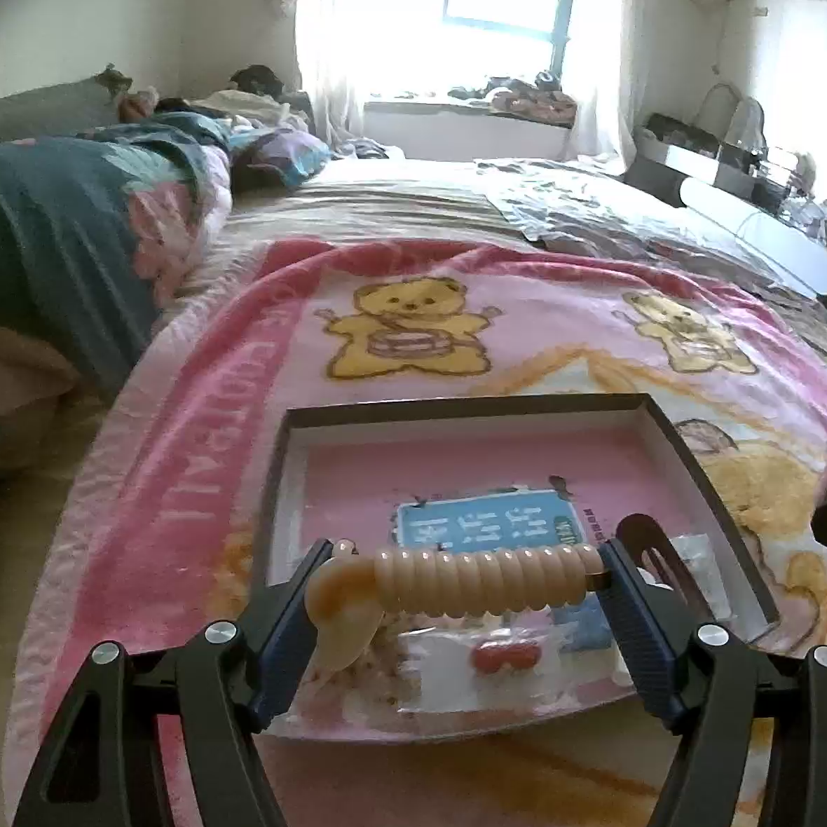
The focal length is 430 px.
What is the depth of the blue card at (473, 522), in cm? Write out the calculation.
Physical size: about 12.4 cm
Endpoints: (397, 528), (576, 515)
Apparent size = sqrt((576 - 397)^2 + (528 - 515)^2) = 179 px
Distance = focal length * physical size / apparent size = 430 * 12.4 / 179 = 29.8 cm
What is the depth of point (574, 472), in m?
0.330
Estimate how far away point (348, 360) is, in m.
0.407
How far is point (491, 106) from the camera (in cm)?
208.0
